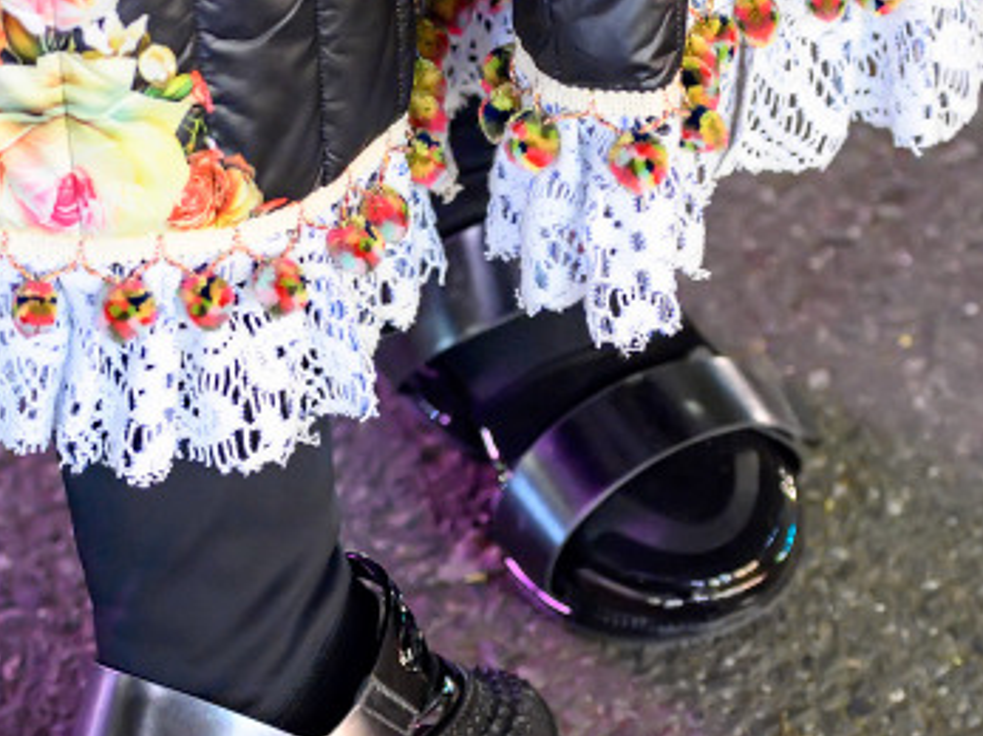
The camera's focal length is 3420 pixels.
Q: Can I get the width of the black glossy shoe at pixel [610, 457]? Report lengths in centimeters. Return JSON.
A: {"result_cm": 10.0}
